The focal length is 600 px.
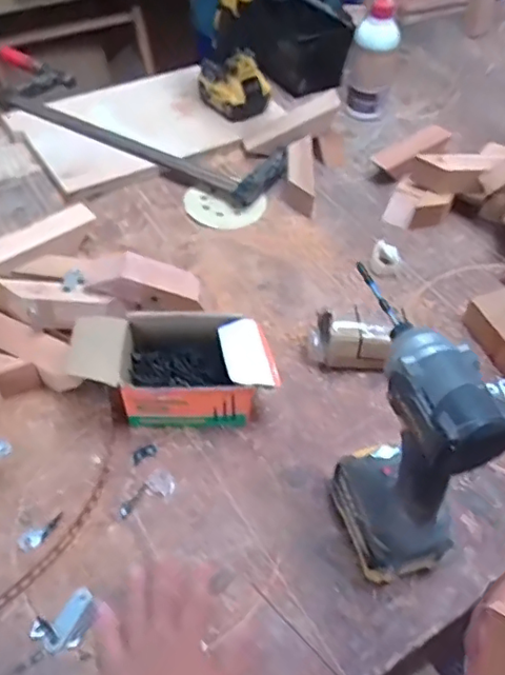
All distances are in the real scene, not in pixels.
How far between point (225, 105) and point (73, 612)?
0.815 meters

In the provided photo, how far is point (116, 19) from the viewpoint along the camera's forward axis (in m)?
2.046

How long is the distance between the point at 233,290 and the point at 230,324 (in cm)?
14.2

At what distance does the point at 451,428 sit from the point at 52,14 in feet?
6.846

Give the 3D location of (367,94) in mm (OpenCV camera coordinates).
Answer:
(203, -426, 1062)

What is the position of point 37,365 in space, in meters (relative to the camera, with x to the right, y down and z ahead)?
(-0.233, 0.031, 0.656)

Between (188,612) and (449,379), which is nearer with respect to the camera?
(449,379)

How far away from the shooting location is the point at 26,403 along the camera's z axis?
0.666m

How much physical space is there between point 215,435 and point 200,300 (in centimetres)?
16.8

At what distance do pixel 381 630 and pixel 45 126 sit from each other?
88.3 centimetres

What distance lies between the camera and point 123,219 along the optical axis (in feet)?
2.889

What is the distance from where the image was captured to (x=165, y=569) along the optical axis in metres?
0.536

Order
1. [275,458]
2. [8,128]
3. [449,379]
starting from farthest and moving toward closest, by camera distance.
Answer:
1. [8,128]
2. [275,458]
3. [449,379]

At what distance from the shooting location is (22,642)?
506 mm

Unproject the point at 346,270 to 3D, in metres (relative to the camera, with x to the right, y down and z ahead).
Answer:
(0.128, -0.091, 0.817)

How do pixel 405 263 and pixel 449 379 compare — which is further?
pixel 405 263

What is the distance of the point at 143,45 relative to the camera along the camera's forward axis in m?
2.117

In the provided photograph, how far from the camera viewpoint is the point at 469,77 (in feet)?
4.006

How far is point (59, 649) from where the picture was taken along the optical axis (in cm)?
50.3

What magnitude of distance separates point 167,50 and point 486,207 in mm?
1592

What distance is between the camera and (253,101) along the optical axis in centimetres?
102.2

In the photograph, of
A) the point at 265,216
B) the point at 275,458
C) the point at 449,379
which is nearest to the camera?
the point at 449,379

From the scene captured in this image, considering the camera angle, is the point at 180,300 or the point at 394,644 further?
the point at 180,300
